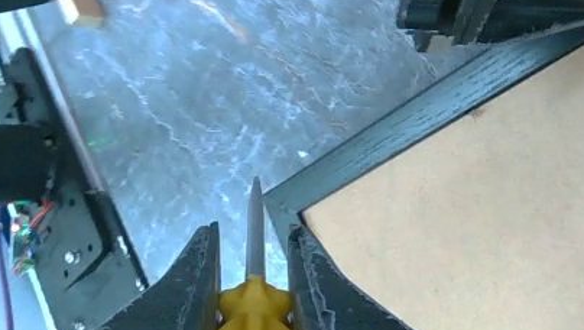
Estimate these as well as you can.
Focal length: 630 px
Taking depth into account, the surface at [221, 123] and the surface at [171, 90] are two inches apart.
As for the surface at [171, 90] and the surface at [386, 103], the farther away is the surface at [171, 90].
The distance between the camera and the surface at [7, 300] comes out to twenty-one inches.
From the look of it, the surface at [221, 123] is fifteen inches from the camera.
From the look of it, the surface at [552, 123] is ten inches from the camera.
Seen from the camera, the surface at [508, 70] lies at a depth of ten inches.
The surface at [132, 158] sits seventeen inches from the camera.
